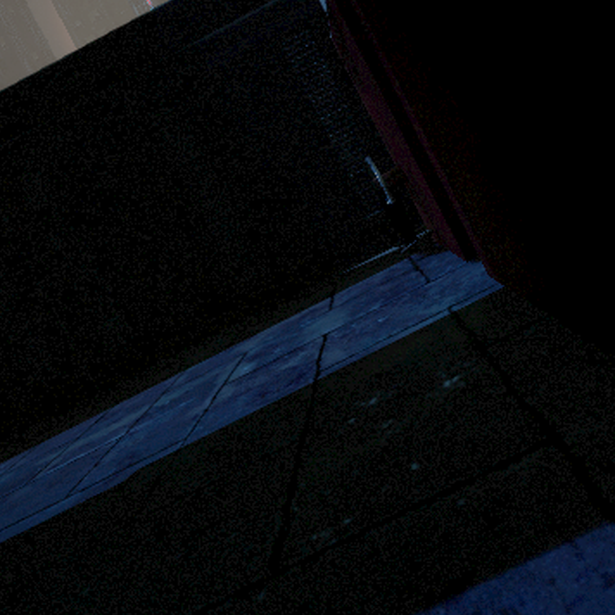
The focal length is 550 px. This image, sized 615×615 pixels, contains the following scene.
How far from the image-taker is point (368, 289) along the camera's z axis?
7.96ft

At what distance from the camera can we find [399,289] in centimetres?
210

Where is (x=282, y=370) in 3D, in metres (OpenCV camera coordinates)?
(-0.07, 0.19, 1.86)

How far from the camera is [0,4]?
5926 cm

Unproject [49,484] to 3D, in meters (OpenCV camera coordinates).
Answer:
(-0.86, 0.57, 2.06)

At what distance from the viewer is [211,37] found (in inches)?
124

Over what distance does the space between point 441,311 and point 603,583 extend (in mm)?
1059

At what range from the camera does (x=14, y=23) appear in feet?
205

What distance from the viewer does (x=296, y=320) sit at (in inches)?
103

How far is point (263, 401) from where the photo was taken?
5.38ft

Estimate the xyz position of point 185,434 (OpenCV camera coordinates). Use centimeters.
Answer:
(-35, 36, 174)

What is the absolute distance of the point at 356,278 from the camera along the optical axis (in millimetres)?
2875

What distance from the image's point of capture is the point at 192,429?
5.77ft

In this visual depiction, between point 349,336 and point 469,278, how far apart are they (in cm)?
42
